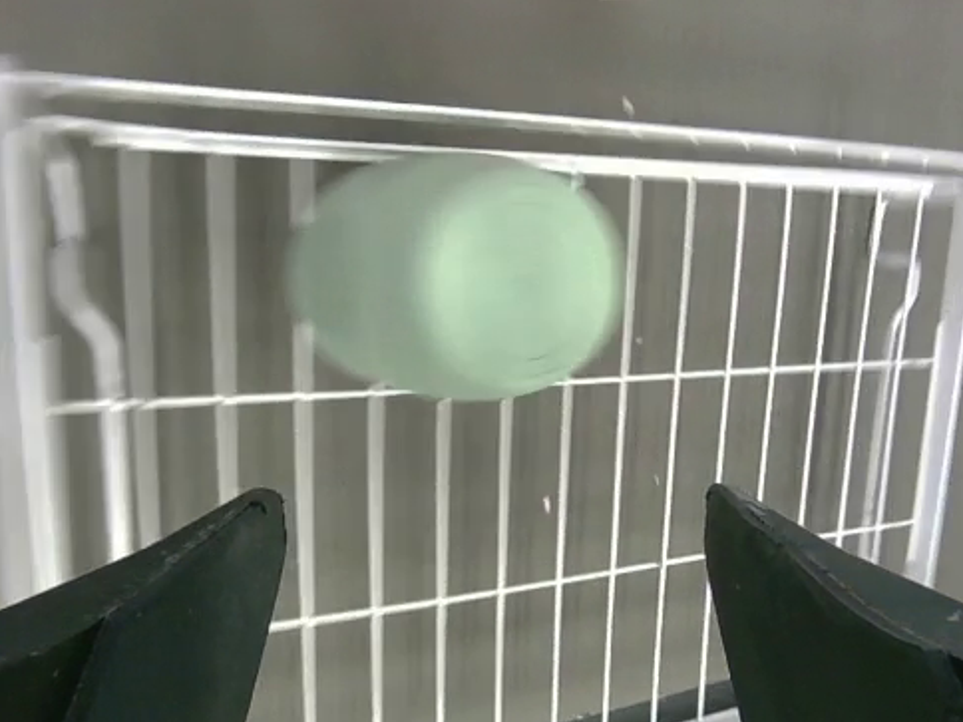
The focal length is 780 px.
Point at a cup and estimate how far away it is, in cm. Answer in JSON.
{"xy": [458, 277], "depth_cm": 17.4}
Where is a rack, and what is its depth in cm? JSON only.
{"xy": [496, 122], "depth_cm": 32.6}
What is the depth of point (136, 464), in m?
0.29
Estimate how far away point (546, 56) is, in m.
0.33
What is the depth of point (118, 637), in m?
0.09
